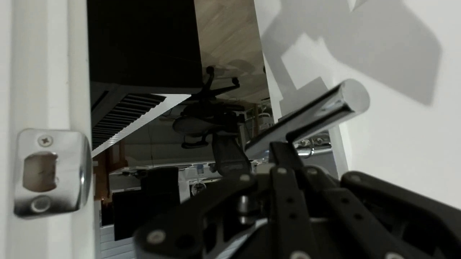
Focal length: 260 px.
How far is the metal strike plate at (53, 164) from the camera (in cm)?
18.0
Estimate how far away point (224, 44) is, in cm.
243.3
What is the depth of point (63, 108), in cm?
19.5
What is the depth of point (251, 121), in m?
4.712
